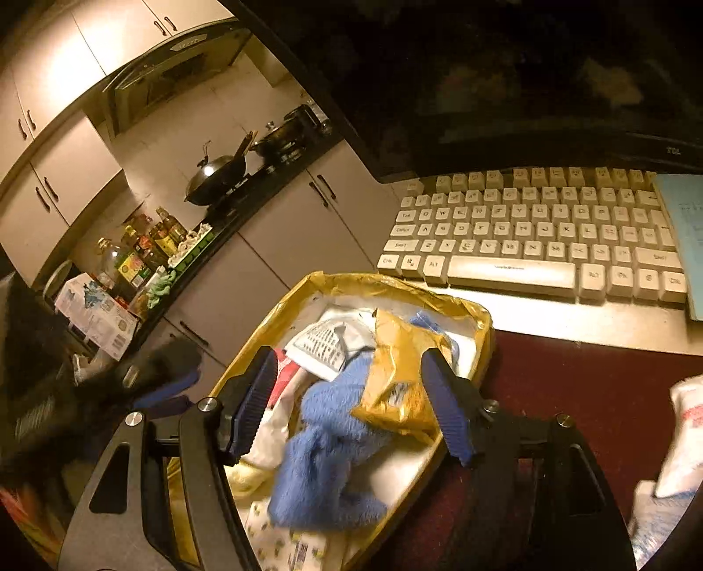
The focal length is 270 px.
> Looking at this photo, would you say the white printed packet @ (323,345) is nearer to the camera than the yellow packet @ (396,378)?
no
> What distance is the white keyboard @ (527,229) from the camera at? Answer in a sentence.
The camera's distance to the white keyboard @ (527,229) comes out to 6.9 inches.
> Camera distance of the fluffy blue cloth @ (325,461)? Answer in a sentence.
From the lens, the fluffy blue cloth @ (325,461) is about 4.9 inches away.
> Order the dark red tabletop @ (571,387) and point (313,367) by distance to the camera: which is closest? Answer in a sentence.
Of the dark red tabletop @ (571,387) and point (313,367), the lower depth value goes to the dark red tabletop @ (571,387).
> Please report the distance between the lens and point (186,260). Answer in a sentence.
The depth of point (186,260) is 30.1 inches.
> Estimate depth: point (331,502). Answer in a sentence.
As far as I can tell, point (331,502) is 4.2 inches from the camera.
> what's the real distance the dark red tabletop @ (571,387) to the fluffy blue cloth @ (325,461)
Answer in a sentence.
A straight line from the dark red tabletop @ (571,387) to the fluffy blue cloth @ (325,461) would be 6.0 inches long.
